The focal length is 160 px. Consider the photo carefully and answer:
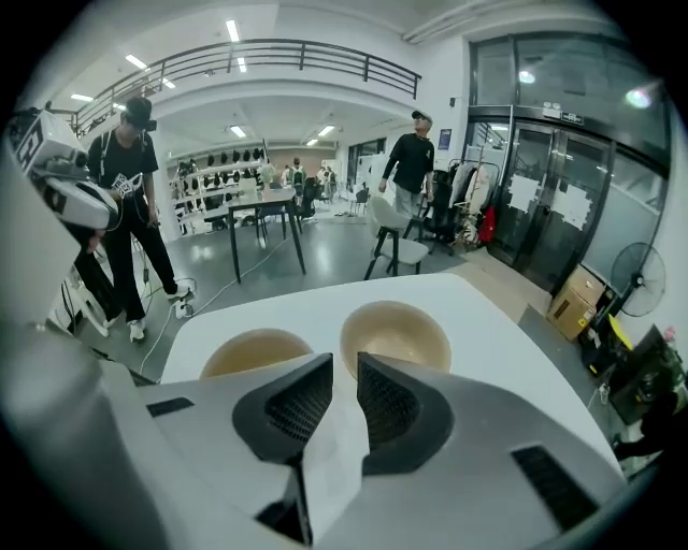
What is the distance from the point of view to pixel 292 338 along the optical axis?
0.525ft

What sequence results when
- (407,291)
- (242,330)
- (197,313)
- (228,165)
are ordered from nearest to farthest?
(242,330) < (407,291) < (197,313) < (228,165)

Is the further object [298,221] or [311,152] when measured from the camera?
[311,152]

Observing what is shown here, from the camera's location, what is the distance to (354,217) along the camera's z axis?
368.3 cm

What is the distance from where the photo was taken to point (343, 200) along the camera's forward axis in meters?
5.049

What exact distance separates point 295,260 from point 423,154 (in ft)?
6.315

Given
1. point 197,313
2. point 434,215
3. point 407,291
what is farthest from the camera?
point 434,215

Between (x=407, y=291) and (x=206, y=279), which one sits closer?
(x=407, y=291)

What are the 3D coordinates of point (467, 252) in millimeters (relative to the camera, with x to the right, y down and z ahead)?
(2078, -371, 2359)

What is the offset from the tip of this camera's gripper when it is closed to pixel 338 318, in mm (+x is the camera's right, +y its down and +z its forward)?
(-3, 15, 142)

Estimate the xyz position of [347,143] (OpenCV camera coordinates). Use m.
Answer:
(0.111, -4.221, 4.376)

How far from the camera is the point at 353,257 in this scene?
6.683 ft

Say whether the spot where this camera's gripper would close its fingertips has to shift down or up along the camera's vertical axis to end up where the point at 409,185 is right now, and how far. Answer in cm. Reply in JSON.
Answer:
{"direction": "up", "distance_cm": 106.5}

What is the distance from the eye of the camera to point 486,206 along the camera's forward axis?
6.924 ft

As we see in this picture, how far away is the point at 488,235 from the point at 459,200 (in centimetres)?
77.8

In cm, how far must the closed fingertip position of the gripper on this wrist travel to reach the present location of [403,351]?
12.0

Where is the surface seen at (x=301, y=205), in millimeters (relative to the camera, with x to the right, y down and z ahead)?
(-902, -1460, 3216)

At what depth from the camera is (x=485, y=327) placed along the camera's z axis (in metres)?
0.230

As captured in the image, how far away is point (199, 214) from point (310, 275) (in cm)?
325.6

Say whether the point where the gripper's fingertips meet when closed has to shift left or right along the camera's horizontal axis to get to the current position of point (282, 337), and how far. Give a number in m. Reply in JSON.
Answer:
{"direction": "left", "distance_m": 0.060}

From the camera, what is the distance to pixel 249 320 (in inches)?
8.99

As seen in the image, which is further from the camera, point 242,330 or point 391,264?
point 391,264

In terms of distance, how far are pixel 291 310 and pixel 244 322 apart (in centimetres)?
7.7

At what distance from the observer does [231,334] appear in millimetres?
203

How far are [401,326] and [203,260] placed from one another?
2631 mm

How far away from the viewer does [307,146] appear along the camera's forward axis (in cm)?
430.5

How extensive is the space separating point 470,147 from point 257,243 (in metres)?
4.393
